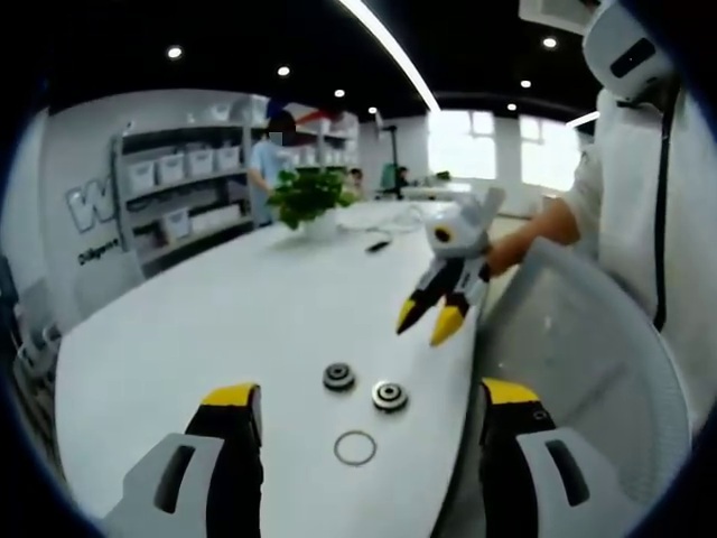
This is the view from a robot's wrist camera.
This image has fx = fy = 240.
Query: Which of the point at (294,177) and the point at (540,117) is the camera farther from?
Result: The point at (540,117).
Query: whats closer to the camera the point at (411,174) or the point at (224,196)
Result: The point at (224,196).
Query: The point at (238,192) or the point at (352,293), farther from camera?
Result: The point at (238,192).
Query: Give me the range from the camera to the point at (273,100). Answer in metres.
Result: 2.76 m.
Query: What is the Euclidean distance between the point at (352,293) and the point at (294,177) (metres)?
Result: 0.60 m.
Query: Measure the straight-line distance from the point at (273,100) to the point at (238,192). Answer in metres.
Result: 1.66 m.
